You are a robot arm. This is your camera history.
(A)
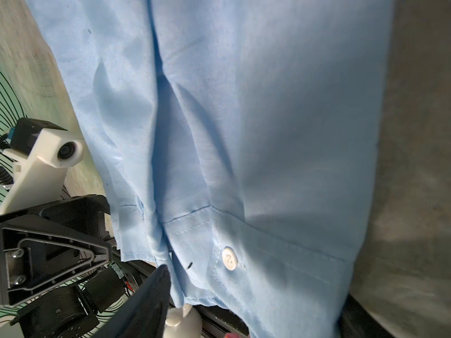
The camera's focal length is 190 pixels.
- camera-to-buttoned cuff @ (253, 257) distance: 3.6 inches
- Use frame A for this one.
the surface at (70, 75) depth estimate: 6.7 inches
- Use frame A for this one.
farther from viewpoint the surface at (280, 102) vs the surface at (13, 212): the surface at (13, 212)
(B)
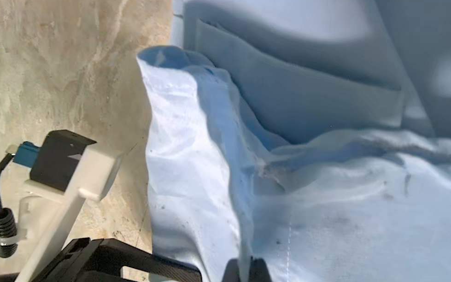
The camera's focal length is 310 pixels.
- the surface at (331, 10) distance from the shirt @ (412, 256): 3.6 inches
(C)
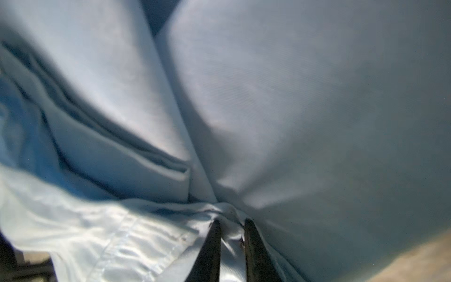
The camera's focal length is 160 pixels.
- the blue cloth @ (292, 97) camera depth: 2.5 inches
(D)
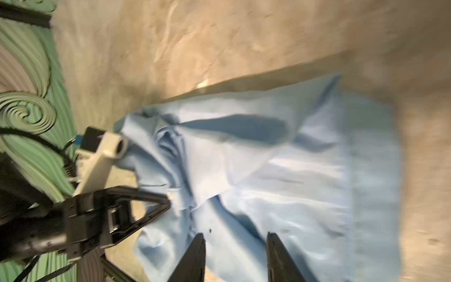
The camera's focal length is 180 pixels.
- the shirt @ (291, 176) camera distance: 6.4 inches
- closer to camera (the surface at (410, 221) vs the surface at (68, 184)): the surface at (410, 221)
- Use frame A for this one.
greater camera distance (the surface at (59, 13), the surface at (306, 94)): the surface at (59, 13)
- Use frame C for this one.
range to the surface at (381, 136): 2.4 inches
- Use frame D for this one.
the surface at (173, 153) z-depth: 9.5 inches
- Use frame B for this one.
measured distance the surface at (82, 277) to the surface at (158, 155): 3.3 inches
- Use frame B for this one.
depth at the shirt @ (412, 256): 4.7 inches
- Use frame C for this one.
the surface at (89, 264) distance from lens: 3.9 inches
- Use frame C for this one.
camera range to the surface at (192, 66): 2.5 inches
